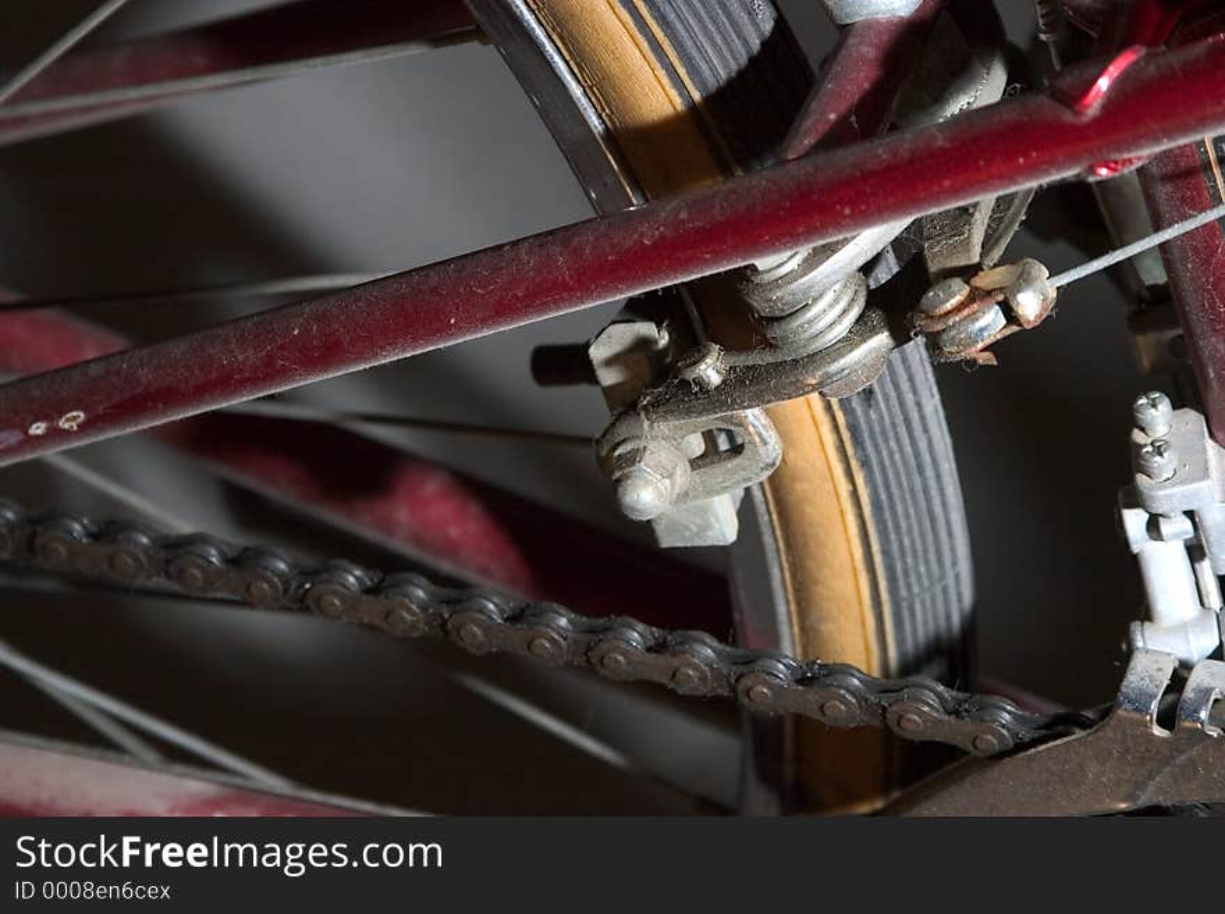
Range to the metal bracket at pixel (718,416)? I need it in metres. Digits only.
0.420
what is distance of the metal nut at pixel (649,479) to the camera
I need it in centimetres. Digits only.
42.1
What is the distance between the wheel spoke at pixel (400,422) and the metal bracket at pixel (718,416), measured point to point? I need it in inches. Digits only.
4.4
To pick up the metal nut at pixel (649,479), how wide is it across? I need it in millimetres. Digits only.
12
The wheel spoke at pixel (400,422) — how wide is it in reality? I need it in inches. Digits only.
0.1
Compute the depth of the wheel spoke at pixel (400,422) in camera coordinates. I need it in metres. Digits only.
0.514
